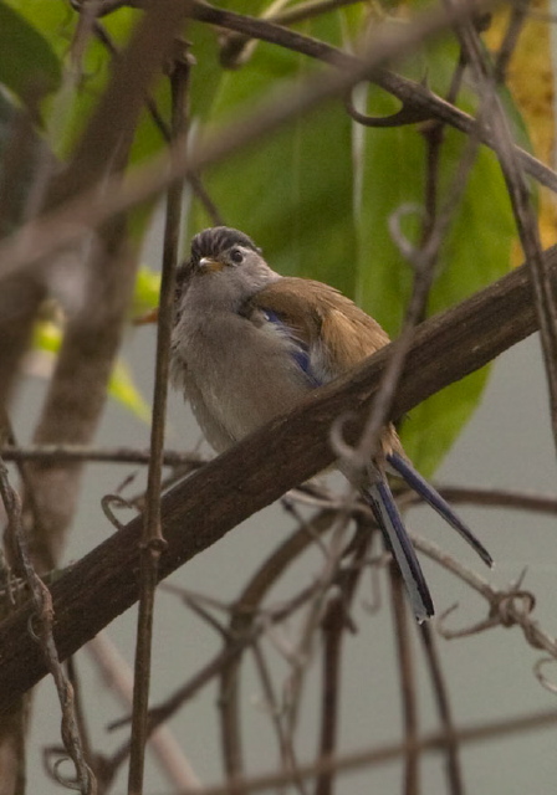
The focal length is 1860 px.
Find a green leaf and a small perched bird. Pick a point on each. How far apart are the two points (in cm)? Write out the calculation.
Green leaf: pixel (458, 251), depth: about 60.8 cm
Small perched bird: pixel (279, 364), depth: about 62.3 cm
Gap in the image plane: about 6.9 cm
Depth gap = 62.3 - 60.8 = 1.5 cm
Total distance = sqrt(gap in the image plane^2 + depth gap^2) = sqrt(6.9^2 + 1.5^2) = 7.1 cm
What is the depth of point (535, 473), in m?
0.859
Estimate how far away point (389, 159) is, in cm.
61.6
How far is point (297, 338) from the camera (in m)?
0.624
